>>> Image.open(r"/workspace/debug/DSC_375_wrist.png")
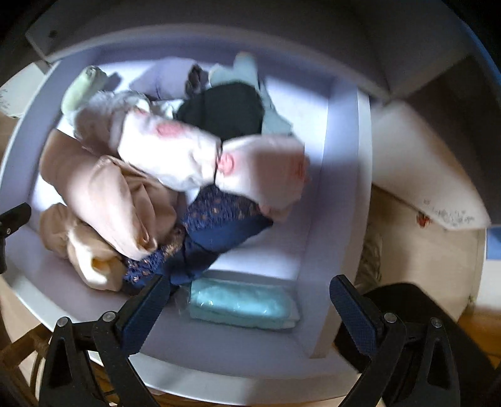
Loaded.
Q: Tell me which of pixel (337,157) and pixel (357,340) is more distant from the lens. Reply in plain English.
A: Pixel (337,157) sits farther back.
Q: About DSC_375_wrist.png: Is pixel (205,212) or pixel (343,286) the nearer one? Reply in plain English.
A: Pixel (343,286).
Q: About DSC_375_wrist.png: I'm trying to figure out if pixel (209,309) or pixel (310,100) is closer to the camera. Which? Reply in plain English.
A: Pixel (209,309) is nearer the lens.
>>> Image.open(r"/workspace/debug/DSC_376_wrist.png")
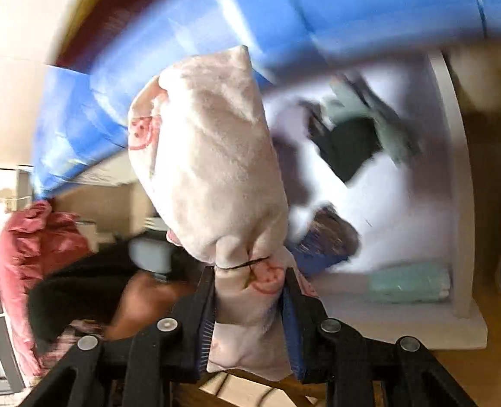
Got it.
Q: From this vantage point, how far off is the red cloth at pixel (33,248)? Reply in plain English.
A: 70.6 cm or so.
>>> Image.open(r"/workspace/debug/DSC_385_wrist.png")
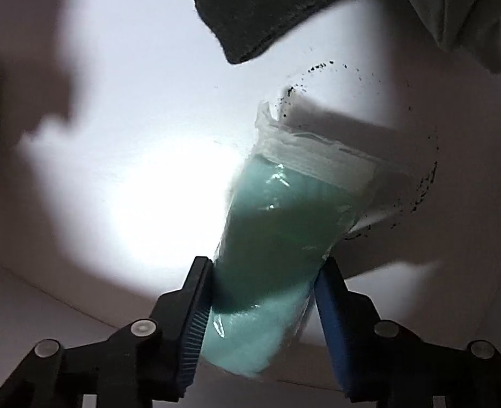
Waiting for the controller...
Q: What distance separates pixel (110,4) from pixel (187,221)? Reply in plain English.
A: 10.3 cm or so.
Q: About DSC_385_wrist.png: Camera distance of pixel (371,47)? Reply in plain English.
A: Estimated at 10.5 cm.
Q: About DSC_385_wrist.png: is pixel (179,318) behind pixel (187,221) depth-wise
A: no
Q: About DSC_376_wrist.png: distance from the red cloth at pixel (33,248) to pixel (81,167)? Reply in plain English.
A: It's about 60.2 cm.
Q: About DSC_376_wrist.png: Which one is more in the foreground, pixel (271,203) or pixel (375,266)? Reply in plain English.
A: Pretty sure it's pixel (271,203).
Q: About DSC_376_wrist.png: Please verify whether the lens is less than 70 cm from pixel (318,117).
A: yes
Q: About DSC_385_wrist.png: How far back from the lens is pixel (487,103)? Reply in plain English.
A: 10.1 cm or so.
